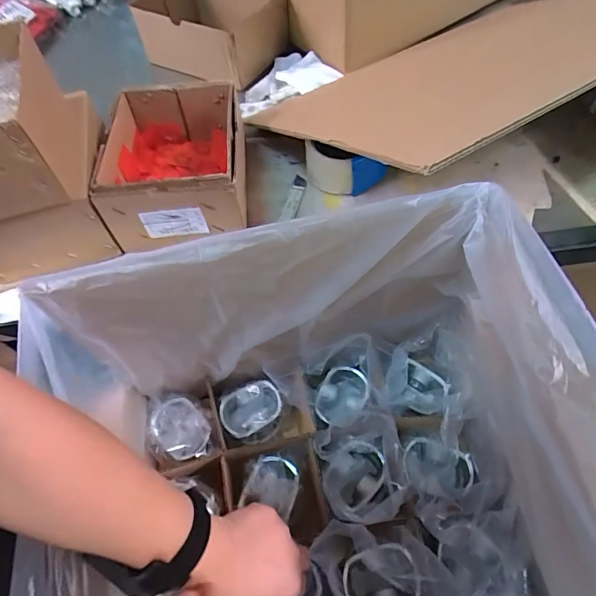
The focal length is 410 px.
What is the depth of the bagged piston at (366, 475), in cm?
45.8
